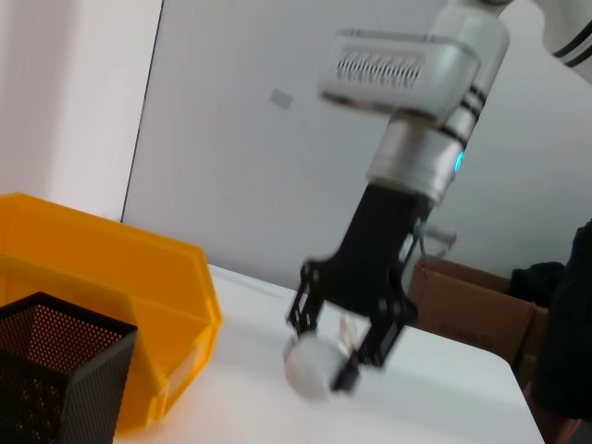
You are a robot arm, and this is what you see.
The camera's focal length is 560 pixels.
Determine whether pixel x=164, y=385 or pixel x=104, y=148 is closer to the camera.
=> Comparing pixel x=164, y=385 and pixel x=104, y=148, the smaller distance from the camera belongs to pixel x=164, y=385.
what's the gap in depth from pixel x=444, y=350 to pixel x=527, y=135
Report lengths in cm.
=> With pixel x=444, y=350 set to zero depth, pixel x=527, y=135 sits at 189.8 cm.
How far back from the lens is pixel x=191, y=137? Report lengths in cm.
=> In this image, the depth of pixel x=191, y=137 is roughly 84.7 cm.
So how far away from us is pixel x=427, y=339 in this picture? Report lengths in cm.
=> Looking through the camera, pixel x=427, y=339 is about 76.6 cm away.
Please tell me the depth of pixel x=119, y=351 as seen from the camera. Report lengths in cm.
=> The range from the camera to pixel x=119, y=351 is 33.1 cm.
